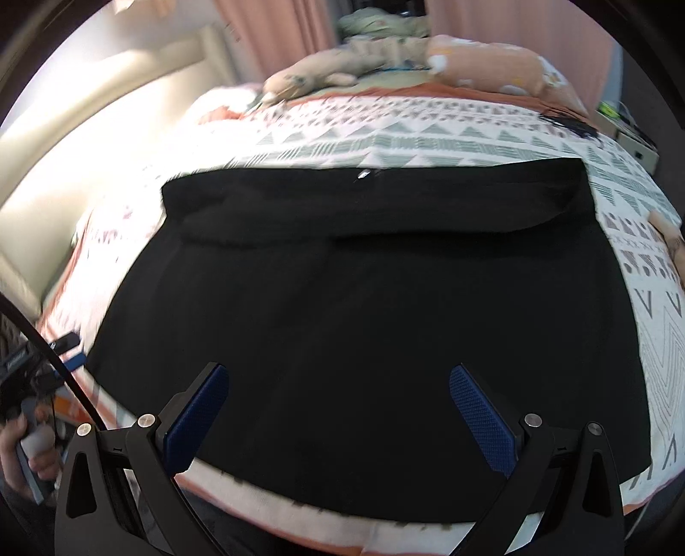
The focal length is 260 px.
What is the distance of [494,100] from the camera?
0.570 meters

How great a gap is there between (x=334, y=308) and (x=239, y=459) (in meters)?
0.145

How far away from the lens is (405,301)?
217 millimetres

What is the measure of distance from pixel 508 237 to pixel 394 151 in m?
0.284

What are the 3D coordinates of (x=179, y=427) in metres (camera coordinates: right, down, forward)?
(-0.049, 0.041, 0.066)

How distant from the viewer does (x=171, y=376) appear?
0.703 ft

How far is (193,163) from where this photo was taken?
551mm

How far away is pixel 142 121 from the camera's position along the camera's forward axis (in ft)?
2.441

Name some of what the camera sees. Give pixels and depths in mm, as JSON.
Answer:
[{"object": "patterned bedspread", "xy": [428, 141], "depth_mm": 438}]

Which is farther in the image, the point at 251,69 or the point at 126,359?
the point at 251,69

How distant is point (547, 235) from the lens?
0.225 metres

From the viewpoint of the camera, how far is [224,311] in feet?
0.808

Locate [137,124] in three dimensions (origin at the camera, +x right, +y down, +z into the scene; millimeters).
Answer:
(-841, -708, 725)

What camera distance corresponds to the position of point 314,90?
0.907m

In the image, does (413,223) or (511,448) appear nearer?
(511,448)

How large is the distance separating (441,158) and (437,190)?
0.520 ft

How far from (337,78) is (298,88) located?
16.3 centimetres

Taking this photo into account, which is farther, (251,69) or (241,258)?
(251,69)
